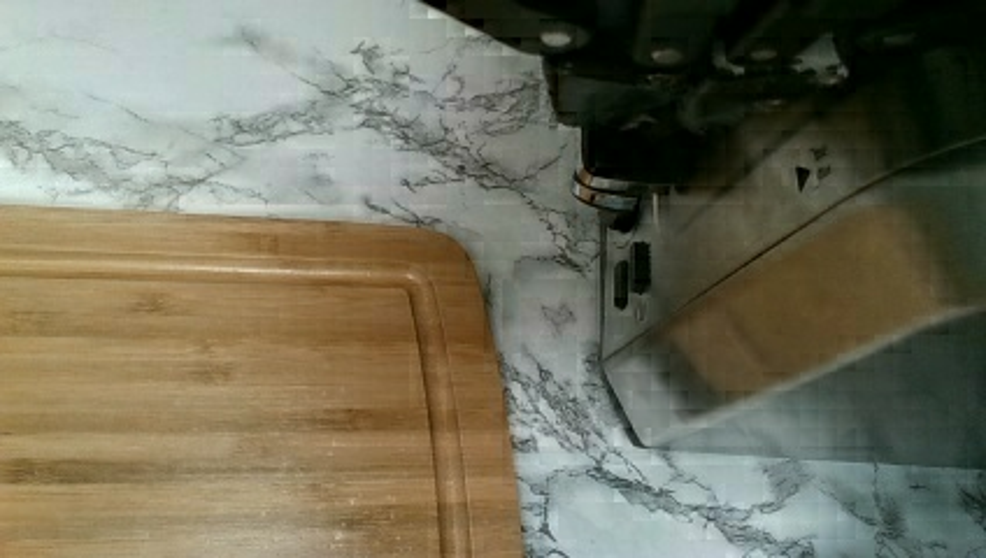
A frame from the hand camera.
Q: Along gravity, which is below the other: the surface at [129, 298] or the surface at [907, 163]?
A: The surface at [129, 298]
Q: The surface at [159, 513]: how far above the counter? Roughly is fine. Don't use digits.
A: Two centimetres
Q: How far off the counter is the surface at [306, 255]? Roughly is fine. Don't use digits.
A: Two centimetres
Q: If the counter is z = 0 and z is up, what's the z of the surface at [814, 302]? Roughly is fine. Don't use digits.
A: Thirteen centimetres
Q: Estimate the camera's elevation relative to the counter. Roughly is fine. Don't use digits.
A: Twenty-six centimetres
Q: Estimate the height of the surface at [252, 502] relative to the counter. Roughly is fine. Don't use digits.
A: Two centimetres
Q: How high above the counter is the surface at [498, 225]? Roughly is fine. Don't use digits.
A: Zero centimetres
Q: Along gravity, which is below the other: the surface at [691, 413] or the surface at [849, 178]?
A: The surface at [691, 413]
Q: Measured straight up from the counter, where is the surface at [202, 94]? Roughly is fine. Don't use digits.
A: Zero centimetres
